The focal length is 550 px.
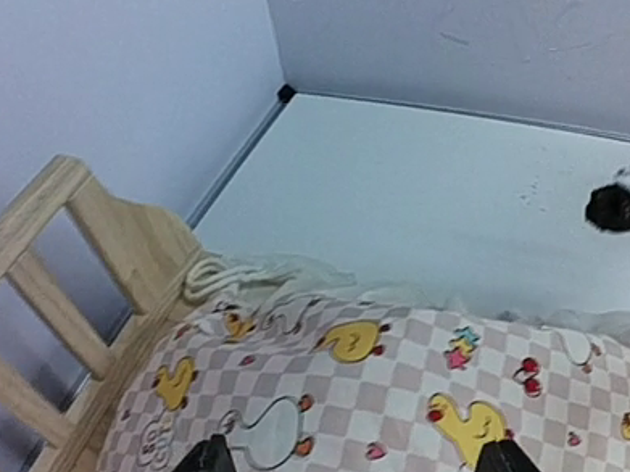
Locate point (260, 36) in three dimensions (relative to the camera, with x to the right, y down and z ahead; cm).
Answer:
(-9.1, -31.8, 83.7)

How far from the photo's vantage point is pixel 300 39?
0.869 metres

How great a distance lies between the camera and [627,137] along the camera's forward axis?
718 millimetres

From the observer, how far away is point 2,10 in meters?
0.426

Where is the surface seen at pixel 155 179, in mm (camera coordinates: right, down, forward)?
(-207, -70, 690)

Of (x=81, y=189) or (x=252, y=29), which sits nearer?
(x=81, y=189)

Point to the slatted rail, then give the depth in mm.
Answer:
(5, 277), 338 mm

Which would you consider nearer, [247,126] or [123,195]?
[123,195]

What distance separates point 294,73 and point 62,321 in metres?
0.660

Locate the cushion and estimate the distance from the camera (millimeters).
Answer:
(392, 406), 273 millimeters

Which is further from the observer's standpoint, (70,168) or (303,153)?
(303,153)

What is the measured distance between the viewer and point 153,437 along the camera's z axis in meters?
0.345

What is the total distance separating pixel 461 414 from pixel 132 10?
0.552 m

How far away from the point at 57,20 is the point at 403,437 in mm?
495

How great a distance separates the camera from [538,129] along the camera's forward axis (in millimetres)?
756

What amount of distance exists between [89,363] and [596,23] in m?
0.724

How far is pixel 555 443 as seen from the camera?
10.91 inches

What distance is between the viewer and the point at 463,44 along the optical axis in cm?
75.5

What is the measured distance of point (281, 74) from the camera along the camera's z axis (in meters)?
0.928
